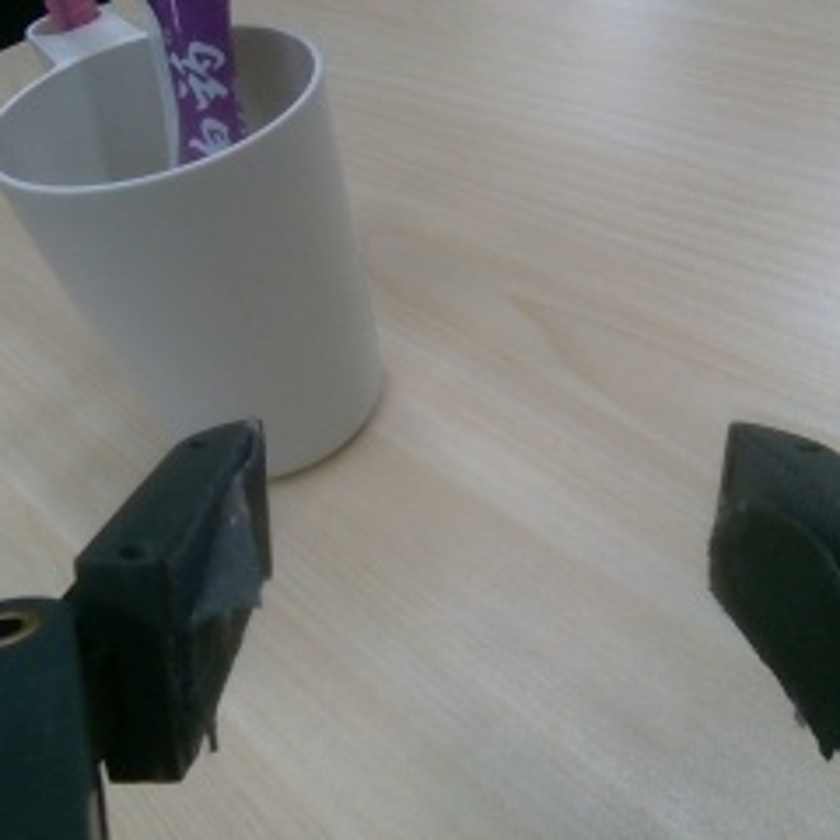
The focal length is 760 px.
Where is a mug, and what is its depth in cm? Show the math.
Position in the image: (208, 264)
Endpoints: (62, 281), (351, 224)
Size in pixels = √((351 - 62)² + (281 - 224)²) = 295 px
Real size ≈ 6.5 cm
Distance = focal length × real size / size in pixels = 760 × 6.5 / 295 = 16.7 cm
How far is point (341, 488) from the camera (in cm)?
21.0
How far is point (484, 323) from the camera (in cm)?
24.5
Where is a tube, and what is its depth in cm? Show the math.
Position in the image: (204, 68)
Endpoints: (169, 82), (231, 71)
Size in pixels = √((231 - 169)² + (82 - 71)²) = 63 px
Real size ≈ 1.3 cm
Distance = focal length × real size / size in pixels = 760 × 1.3 / 63 = 15.7 cm
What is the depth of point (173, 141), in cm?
17.3
